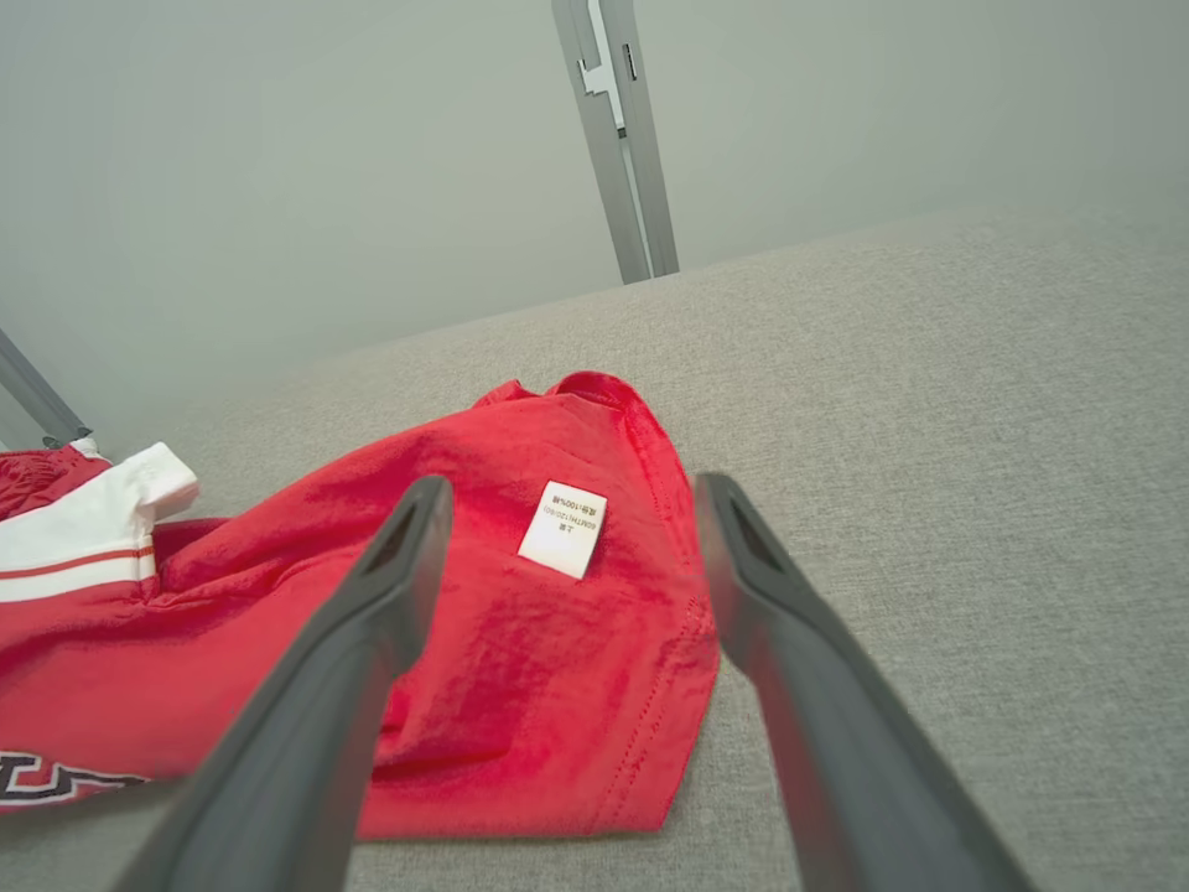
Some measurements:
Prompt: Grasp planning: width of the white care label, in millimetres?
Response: 25

